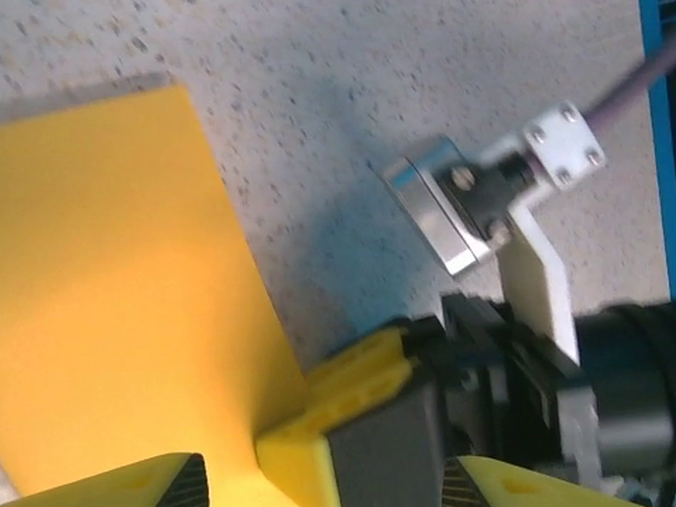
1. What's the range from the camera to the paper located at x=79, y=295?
~163 mm
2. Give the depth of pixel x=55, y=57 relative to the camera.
~163 mm
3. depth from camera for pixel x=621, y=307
~192 mm
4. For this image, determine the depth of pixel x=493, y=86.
~333 mm
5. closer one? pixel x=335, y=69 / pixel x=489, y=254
pixel x=489, y=254
